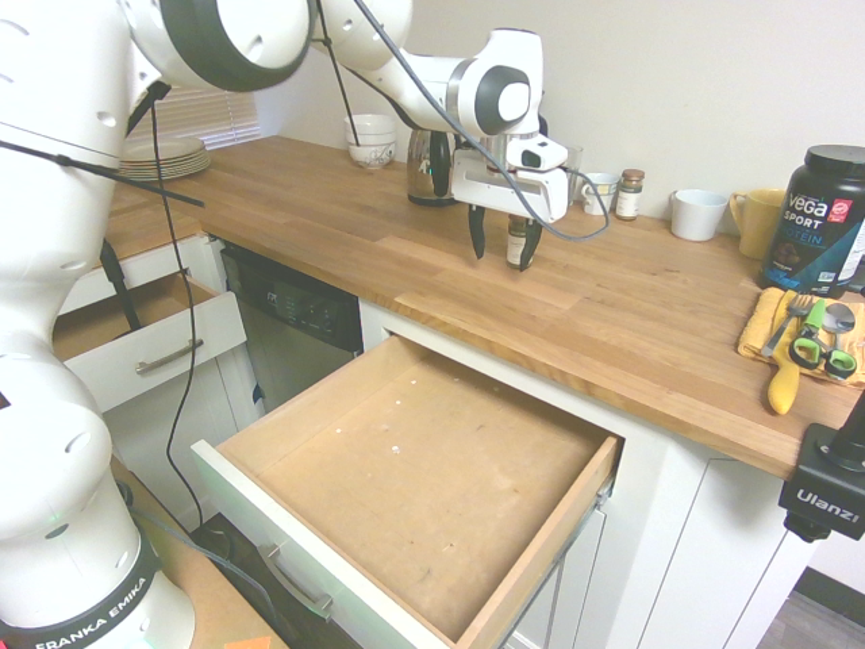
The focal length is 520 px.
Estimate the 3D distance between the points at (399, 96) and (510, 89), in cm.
14.7
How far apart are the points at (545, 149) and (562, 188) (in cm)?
6.2
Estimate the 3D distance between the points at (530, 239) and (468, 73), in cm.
27.3
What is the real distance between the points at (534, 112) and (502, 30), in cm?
11.6
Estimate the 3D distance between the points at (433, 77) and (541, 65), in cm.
15.7
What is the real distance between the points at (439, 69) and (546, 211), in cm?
24.8
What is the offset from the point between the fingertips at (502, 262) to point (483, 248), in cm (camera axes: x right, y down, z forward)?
-3.1, -2.7, 1.3
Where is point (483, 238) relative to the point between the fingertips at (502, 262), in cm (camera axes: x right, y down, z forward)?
-3.2, -4.2, 0.3
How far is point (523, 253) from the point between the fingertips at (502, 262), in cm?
5.8
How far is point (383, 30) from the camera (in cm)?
48.0
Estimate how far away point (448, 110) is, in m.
0.677
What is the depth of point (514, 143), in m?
0.747
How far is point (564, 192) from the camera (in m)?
0.770
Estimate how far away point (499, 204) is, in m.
0.828
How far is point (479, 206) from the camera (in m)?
0.864
